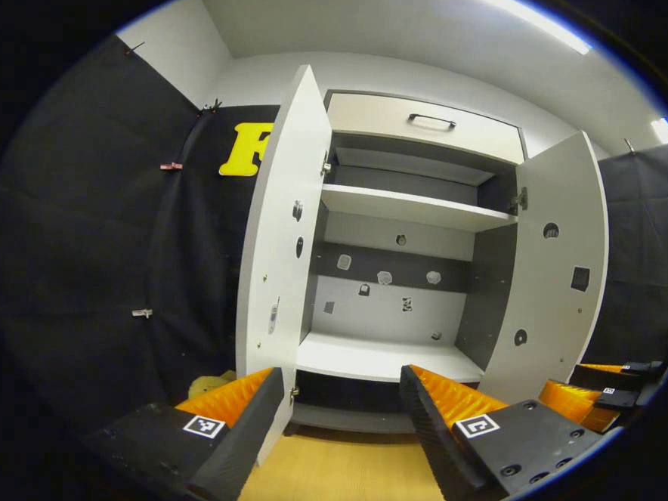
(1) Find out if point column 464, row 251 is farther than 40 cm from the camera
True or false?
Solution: True.
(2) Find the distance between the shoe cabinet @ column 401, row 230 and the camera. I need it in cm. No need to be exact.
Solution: Maybe 72 cm.
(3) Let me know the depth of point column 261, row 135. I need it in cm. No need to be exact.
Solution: It's 82 cm away.
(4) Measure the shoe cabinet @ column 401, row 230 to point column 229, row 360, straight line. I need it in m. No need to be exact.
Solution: They're about 0.79 m apart.
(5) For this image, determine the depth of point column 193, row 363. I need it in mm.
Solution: Roughly 767 mm.
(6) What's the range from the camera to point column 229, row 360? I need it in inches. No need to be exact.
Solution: Close to 29 in.
